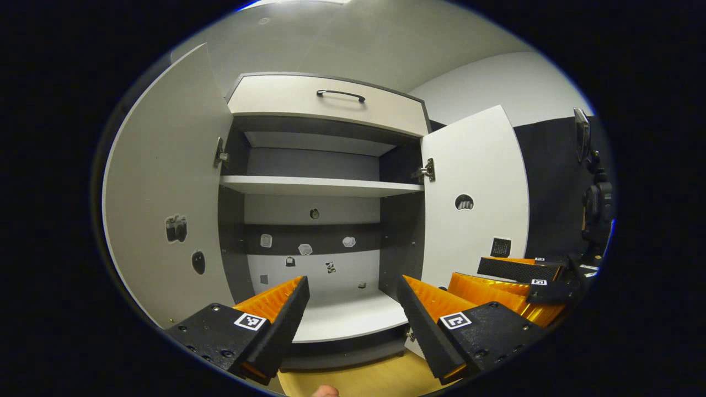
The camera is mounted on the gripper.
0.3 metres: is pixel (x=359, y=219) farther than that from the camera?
Yes
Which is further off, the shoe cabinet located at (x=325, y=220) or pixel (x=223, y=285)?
I think the shoe cabinet located at (x=325, y=220).
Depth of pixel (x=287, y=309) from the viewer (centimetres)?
That's 8.4 centimetres.
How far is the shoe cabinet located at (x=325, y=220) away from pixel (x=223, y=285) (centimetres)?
roughly 38.7 centimetres
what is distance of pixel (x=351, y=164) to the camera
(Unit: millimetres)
Looks like 600 millimetres.
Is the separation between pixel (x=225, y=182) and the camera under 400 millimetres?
Yes
